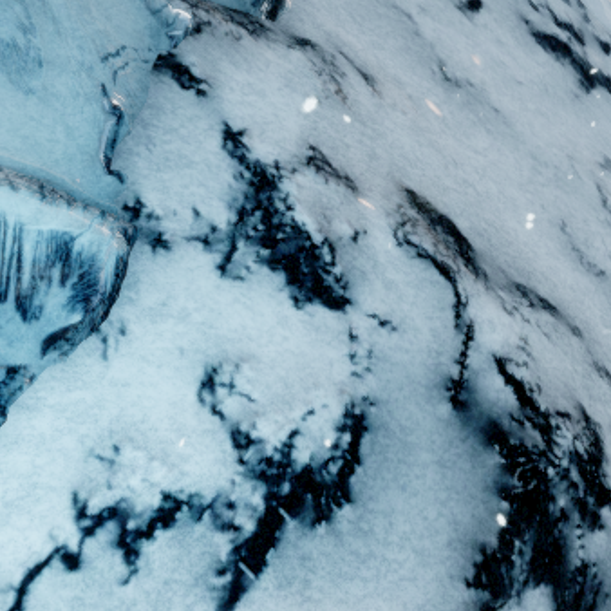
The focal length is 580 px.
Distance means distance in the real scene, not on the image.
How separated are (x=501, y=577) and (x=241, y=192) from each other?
123 inches

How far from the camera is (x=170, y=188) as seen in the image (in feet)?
12.2

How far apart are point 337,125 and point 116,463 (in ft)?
11.2

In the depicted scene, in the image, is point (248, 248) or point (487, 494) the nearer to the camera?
point (248, 248)

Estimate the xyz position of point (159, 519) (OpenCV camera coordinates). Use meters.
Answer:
(-0.71, 1.05, 2.88)

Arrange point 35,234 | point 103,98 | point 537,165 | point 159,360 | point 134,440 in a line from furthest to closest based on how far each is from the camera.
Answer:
point 537,165 > point 103,98 > point 159,360 > point 134,440 > point 35,234

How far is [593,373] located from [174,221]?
4.26 metres

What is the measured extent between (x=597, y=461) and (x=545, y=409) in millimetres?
634

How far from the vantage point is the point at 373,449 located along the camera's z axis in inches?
148

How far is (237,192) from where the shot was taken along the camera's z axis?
12.9 ft

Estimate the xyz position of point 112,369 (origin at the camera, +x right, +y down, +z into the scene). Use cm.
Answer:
(-100, 33, 308)

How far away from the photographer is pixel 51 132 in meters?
3.36

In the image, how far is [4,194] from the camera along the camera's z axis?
2760 millimetres

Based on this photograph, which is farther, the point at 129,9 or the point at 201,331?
the point at 129,9

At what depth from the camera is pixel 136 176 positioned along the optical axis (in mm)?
3663

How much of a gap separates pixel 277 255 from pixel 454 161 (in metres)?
3.24

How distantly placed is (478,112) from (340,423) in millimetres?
5161

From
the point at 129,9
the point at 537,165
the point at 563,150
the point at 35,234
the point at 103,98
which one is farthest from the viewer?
the point at 563,150

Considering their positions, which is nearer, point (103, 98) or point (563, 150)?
point (103, 98)

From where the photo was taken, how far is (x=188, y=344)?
333 cm

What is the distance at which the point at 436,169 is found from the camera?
589 cm

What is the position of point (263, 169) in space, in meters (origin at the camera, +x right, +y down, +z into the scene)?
(-0.30, -0.98, 4.14)

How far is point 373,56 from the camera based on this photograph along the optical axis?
642cm
